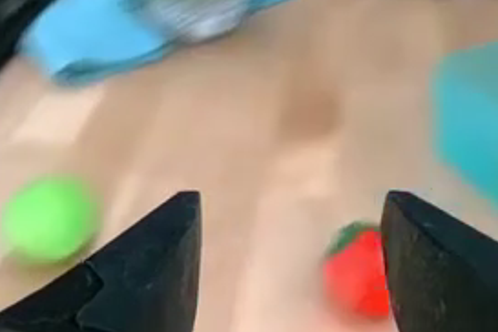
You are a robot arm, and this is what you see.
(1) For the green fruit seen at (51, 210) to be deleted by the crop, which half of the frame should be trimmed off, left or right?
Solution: Left.
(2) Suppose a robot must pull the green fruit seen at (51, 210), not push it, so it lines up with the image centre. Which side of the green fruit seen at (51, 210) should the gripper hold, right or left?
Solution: Right.
